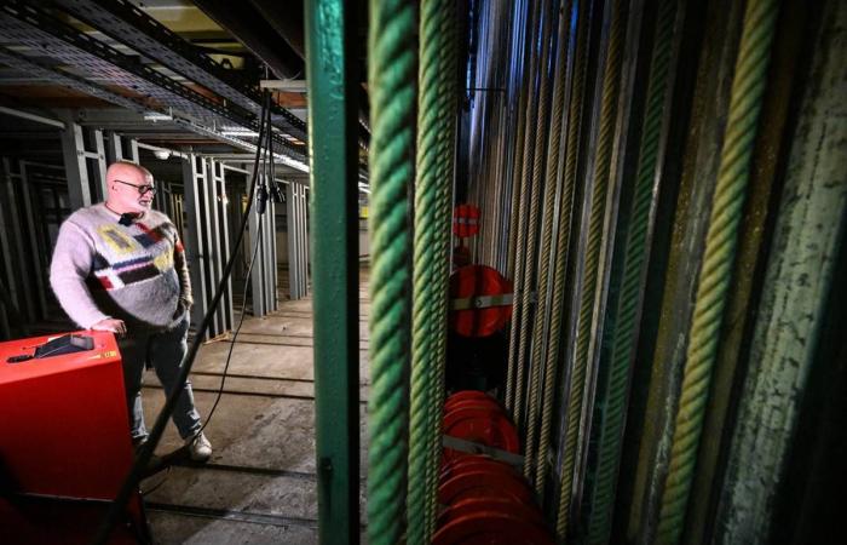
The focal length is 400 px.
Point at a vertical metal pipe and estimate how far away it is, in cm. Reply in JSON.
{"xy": [195, 239], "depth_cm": 410.3}
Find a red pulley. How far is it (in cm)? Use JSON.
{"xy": [491, 506], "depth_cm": 141.7}
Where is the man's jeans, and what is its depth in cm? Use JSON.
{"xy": [166, 373], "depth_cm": 236.6}
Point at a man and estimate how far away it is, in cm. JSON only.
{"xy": [132, 290], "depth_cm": 214.7}
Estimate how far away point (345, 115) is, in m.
0.763
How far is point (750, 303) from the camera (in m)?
0.963
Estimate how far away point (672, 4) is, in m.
1.145
